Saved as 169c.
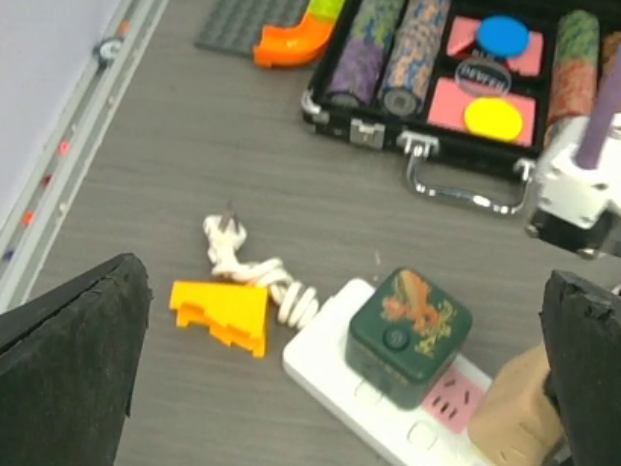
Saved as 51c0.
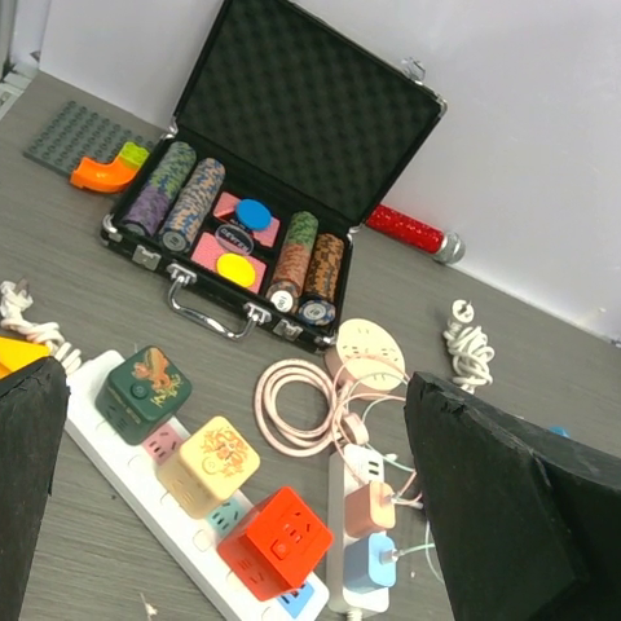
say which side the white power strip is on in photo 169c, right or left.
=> right
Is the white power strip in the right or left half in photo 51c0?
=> left
